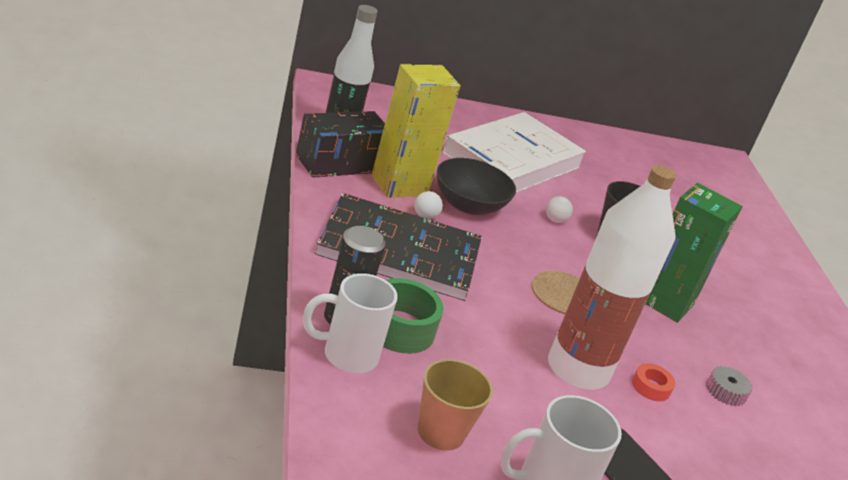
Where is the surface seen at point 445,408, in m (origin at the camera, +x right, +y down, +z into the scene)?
(0.024, 0.188, 1.183)

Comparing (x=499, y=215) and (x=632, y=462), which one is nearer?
(x=632, y=462)

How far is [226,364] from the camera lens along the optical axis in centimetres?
234.0

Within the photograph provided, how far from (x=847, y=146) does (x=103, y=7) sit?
9.473ft

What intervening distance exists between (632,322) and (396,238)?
0.38m

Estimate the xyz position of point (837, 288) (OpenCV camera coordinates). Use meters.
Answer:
(1.280, 0.150, 3.291)

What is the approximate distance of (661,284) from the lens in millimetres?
1560

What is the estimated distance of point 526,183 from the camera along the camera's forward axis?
178.3 cm

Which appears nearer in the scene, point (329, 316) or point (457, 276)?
point (329, 316)

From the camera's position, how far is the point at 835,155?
163.29 inches

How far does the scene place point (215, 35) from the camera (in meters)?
3.67

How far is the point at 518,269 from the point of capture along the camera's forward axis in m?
1.58

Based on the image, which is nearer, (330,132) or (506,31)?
(330,132)

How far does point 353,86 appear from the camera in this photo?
5.547 ft

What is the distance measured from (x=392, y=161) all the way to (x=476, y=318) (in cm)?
31.1

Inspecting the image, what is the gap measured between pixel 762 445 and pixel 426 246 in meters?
0.53

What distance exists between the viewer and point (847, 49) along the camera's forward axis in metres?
5.29

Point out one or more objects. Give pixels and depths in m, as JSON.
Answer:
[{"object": "ball", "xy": [559, 209], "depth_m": 1.692}, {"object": "bowl", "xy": [474, 185], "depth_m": 1.730}]
